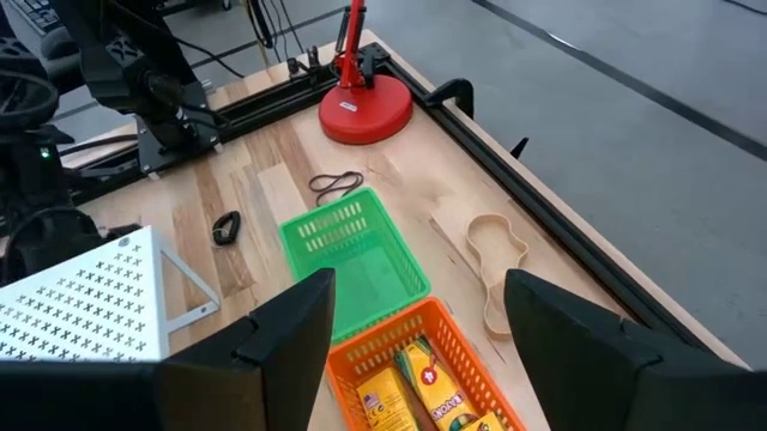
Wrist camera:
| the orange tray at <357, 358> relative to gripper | left by 1.4 inches, down by 7.3 inches, forward by 7.3 inches |
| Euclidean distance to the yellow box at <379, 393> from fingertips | 10.5 inches |
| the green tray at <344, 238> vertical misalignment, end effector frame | down by 5.2 inches |
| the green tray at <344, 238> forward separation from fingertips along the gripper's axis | 13.1 inches |
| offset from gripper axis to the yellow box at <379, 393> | left by 0.6 inches, down by 8.1 inches |
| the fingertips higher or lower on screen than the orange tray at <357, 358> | higher |
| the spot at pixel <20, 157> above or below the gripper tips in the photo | above |
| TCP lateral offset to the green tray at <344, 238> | left by 2.3 inches |
